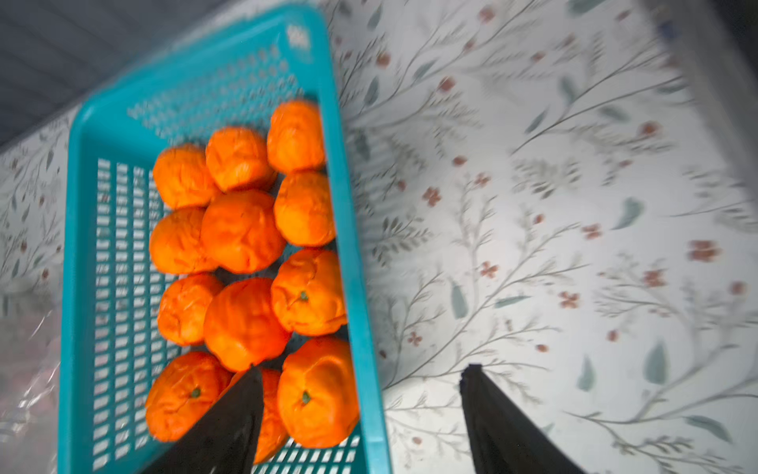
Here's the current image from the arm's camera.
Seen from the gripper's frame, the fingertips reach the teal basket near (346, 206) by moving 15 millimetres left, 26 millimetres up and 96 millimetres forward.
